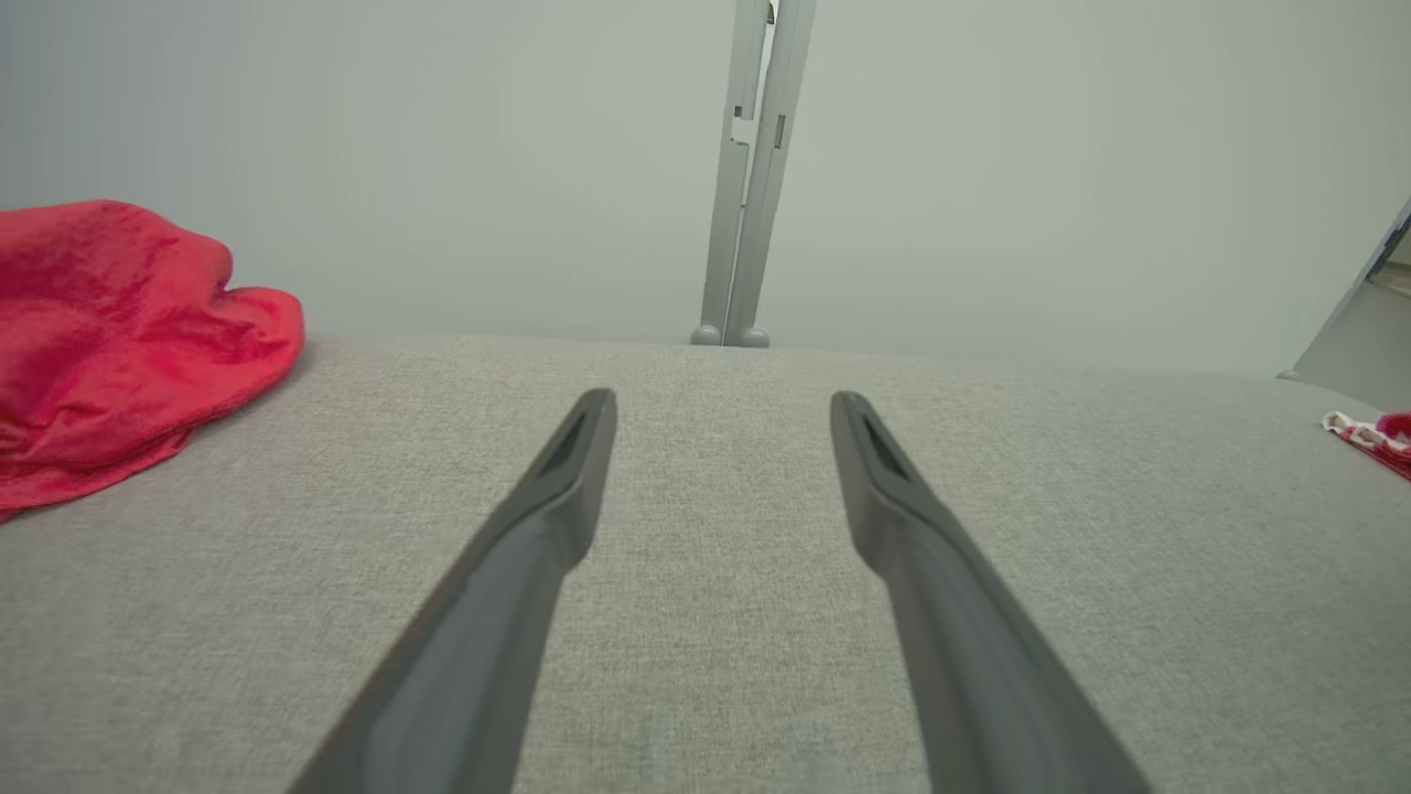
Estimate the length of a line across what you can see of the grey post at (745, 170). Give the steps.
True size: about 7.6 cm
Opposite edges: (717, 167), (783, 176)
Apparent size = sqrt((783 - 717)^2 + (176 - 167)^2) = 67 px
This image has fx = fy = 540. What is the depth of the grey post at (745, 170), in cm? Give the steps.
Depth = focal length * true size / apparent size = 540 * 7.6 / 67 = 61.3 cm
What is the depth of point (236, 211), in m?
0.578
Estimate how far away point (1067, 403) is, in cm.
37.6
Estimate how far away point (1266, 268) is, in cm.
74.5
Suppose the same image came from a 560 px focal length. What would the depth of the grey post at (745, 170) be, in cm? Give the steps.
Depth = focal length * true size / apparent size = 560 * 7.6 / 67 = 63.5 cm
